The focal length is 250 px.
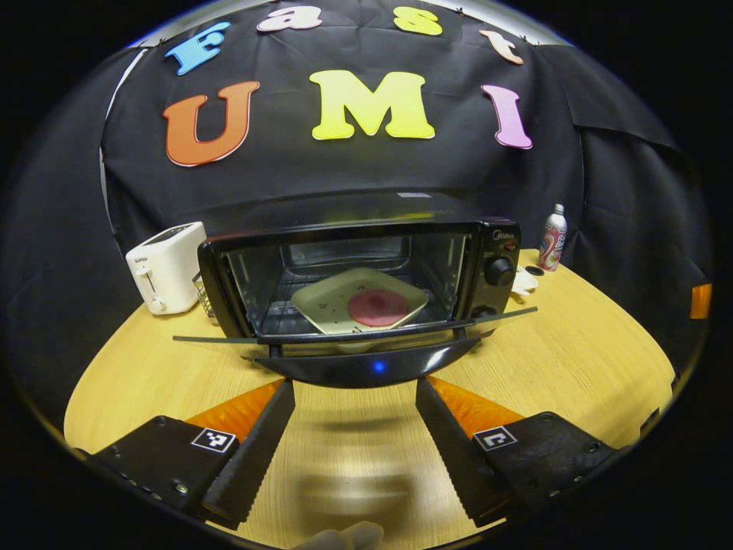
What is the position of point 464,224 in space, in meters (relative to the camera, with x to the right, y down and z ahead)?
(0.087, -0.051, 0.201)

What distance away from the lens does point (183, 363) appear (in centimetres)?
25.1

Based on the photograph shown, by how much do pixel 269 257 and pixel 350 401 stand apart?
23.7cm

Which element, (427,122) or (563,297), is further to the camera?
(427,122)

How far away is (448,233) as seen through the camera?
20.4 cm

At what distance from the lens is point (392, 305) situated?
0.281 metres

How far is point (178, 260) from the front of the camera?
0.333 meters

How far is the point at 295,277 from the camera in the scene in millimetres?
387

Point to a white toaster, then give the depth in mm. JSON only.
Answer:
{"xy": [167, 267], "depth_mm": 308}

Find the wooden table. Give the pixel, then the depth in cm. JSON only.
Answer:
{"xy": [559, 367], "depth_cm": 22.5}

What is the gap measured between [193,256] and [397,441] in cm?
47.7

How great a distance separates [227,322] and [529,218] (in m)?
0.882

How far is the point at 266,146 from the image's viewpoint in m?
0.480

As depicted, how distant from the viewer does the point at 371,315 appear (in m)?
0.268

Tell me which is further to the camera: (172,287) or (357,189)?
(357,189)

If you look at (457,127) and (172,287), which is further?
(457,127)

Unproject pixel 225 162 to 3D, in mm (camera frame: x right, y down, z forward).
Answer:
(-343, -319, 468)

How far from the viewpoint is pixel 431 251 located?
12.51 inches

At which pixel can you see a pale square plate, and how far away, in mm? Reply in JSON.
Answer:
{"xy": [330, 305], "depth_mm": 286}

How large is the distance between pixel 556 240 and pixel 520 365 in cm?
36.5

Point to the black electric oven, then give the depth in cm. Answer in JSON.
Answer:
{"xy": [484, 252], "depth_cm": 21.0}
